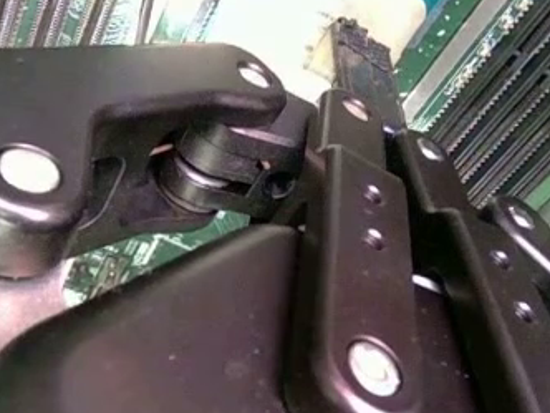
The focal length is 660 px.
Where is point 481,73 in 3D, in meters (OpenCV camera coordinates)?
(0.053, -0.034, 0.174)

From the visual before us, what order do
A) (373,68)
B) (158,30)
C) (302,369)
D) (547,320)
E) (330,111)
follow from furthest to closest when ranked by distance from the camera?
(158,30) → (373,68) → (330,111) → (547,320) → (302,369)

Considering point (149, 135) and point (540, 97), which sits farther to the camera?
point (540, 97)

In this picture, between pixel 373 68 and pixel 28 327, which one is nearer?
pixel 28 327

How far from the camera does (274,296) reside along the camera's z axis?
0.07m

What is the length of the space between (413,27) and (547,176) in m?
0.06

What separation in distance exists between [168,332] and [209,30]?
115 mm

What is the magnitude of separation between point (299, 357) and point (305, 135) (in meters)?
0.06

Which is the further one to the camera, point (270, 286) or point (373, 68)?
point (373, 68)

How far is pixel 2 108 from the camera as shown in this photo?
0.246ft

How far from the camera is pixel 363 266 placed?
0.244ft

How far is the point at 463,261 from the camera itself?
0.09 m

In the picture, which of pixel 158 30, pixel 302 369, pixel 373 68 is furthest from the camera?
pixel 158 30

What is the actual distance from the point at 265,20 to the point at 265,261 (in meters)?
0.10

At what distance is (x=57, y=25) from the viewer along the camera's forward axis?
0.547 ft

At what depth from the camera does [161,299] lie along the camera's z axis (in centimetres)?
6.5

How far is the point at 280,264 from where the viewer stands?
77 millimetres

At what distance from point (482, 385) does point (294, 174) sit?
0.165 ft

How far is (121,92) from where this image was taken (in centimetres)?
9.0

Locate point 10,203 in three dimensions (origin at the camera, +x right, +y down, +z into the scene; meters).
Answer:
(-0.026, 0.000, 0.065)

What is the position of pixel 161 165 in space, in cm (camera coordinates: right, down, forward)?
(-1.8, -0.6, 10.6)

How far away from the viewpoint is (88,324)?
5.9cm

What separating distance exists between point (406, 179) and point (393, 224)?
24 millimetres
